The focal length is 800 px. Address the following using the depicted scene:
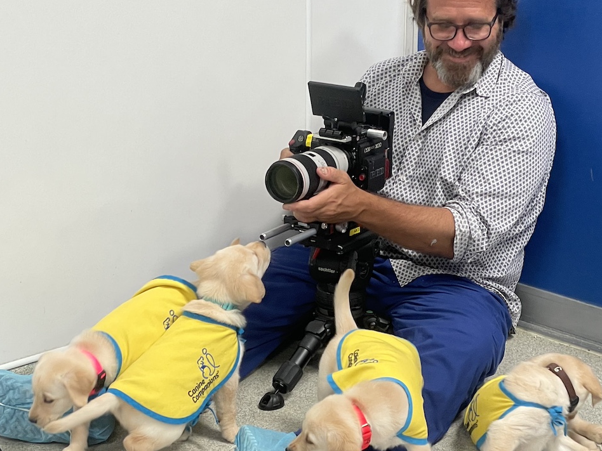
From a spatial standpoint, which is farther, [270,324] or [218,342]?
[270,324]

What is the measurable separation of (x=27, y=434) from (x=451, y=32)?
146 centimetres

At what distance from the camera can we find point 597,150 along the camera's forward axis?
7.23 ft

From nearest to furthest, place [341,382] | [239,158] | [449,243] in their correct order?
[341,382] → [449,243] → [239,158]

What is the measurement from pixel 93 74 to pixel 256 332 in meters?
0.79

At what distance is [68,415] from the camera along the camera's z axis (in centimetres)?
161

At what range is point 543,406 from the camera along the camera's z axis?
1656 millimetres

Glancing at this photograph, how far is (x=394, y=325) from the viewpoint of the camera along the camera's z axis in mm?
2122

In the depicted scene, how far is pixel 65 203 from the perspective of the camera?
6.69 ft

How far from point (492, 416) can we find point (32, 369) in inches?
45.3

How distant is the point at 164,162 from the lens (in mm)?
2214

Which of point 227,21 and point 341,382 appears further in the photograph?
point 227,21

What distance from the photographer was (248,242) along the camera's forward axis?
2.52m

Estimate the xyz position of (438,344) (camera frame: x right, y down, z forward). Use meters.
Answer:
(0.33, 0.28, 1.90)

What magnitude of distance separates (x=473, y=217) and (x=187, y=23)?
0.92 m

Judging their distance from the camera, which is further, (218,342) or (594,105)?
(594,105)

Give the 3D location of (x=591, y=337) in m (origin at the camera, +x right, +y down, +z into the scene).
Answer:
(0.85, 0.33, 2.32)

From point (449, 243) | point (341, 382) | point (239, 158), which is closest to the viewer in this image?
point (341, 382)

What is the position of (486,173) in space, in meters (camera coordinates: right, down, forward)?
(0.48, -0.14, 2.08)

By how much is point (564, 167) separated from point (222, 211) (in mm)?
1000

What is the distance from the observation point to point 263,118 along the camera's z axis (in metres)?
2.42

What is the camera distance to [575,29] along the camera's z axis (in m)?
2.20

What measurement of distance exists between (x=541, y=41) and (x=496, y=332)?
86 cm
